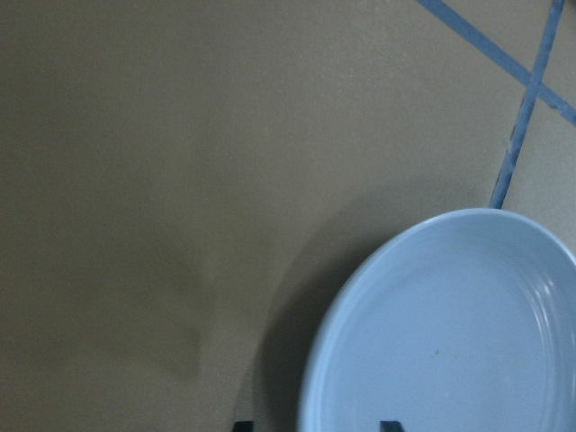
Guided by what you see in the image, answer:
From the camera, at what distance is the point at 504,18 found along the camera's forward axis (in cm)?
24.1

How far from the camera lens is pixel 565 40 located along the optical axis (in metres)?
0.263

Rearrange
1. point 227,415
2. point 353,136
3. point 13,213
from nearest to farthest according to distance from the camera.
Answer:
point 13,213
point 227,415
point 353,136

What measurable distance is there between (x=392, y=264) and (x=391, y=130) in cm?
6.8

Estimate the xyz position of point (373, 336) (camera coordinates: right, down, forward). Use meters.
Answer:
(0.042, 0.058, 0.205)

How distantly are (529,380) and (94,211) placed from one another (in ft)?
0.843

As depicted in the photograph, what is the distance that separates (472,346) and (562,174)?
12.7 centimetres

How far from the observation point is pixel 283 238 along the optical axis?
0.625 ft

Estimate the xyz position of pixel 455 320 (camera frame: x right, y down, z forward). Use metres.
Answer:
(0.091, 0.056, 0.228)

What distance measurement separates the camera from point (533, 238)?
224 millimetres

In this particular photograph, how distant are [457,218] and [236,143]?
11.0 cm

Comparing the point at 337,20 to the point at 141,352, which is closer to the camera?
the point at 141,352

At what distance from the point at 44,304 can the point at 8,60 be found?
0.088m

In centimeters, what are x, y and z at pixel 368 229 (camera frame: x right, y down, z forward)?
(4.0, 0.5, 20.8)

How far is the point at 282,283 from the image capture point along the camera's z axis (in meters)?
0.191

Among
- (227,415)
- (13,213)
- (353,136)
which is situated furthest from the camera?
(353,136)

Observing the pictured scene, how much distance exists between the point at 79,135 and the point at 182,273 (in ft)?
0.216

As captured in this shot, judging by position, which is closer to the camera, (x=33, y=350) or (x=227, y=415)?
(x=33, y=350)

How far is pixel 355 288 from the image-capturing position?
18.1 centimetres

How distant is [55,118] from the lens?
0.153 meters

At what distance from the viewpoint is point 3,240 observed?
0.148 metres

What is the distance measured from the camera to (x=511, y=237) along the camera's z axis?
0.731ft

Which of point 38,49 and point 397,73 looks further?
point 397,73
